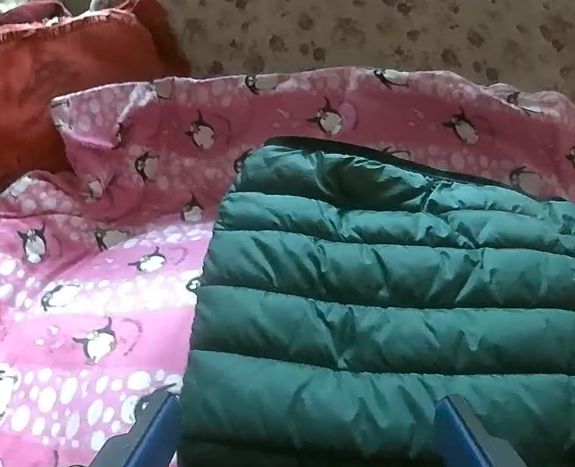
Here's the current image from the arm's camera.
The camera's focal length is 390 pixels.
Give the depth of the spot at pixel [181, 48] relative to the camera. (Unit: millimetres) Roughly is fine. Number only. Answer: 601
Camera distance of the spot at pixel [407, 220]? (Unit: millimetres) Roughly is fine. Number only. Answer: 239
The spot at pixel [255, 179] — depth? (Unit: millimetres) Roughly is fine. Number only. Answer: 280
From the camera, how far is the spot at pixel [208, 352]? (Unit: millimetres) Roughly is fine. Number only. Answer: 190
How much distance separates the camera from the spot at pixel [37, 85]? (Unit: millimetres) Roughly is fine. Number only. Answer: 459
